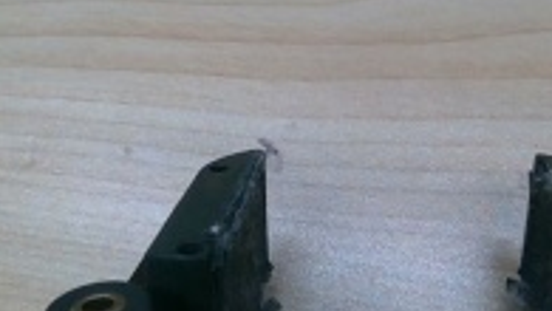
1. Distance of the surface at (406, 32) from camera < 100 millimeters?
no
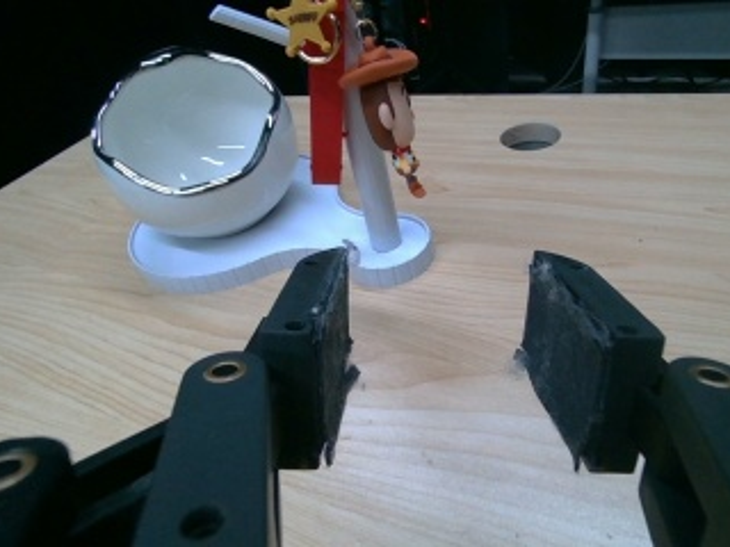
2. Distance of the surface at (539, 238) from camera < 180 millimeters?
no
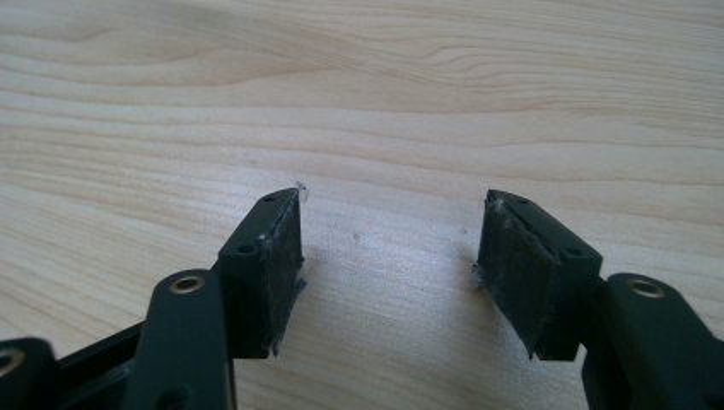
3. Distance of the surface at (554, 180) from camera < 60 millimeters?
no
